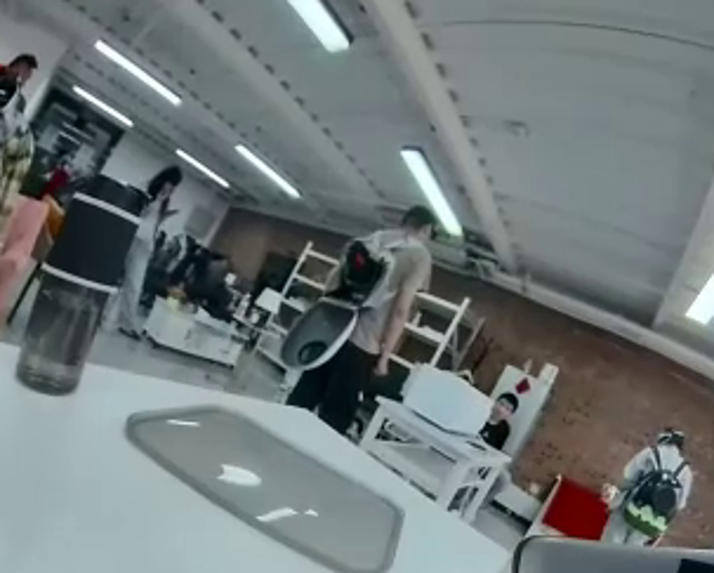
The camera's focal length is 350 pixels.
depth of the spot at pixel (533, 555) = 0.09 meters
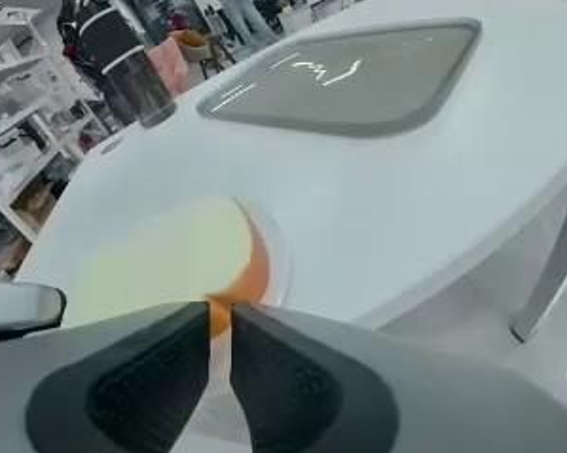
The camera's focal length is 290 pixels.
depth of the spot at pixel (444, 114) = 0.20 meters
